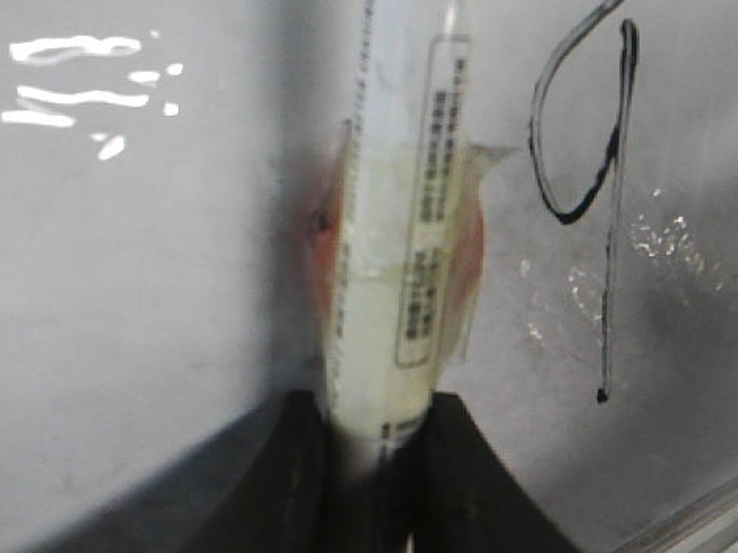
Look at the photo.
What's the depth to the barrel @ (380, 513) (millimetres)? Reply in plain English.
Measured from the camera, the barrel @ (380, 513) is 111 mm away.
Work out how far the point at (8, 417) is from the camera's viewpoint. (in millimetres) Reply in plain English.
The camera is separated from the point at (8, 417) by 102 mm.
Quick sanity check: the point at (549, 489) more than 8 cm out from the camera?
Yes.
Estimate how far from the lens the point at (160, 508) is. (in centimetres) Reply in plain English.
In this image, the depth of the point at (160, 508) is roughly 11.8 cm.
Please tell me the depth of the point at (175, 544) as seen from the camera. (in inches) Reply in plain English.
Seen from the camera, the point at (175, 544) lies at a depth of 4.8 in.
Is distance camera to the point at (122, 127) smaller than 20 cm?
Yes.
